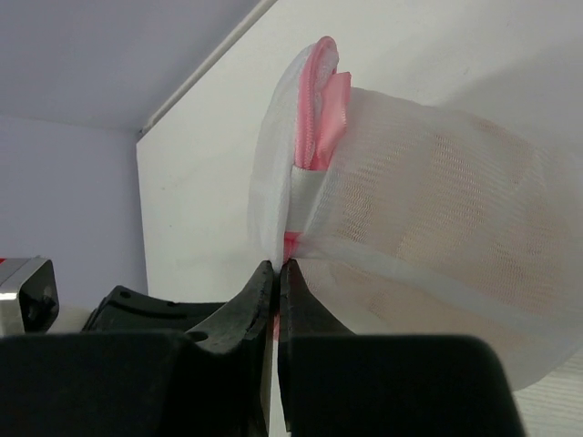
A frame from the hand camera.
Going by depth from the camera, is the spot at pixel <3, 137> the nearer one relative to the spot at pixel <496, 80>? No
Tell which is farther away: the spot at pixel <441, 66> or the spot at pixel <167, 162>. The spot at pixel <167, 162>
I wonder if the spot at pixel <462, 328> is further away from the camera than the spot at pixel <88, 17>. No
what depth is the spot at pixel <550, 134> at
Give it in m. 0.216 metres
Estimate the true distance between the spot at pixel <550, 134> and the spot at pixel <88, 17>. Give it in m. 0.511 metres
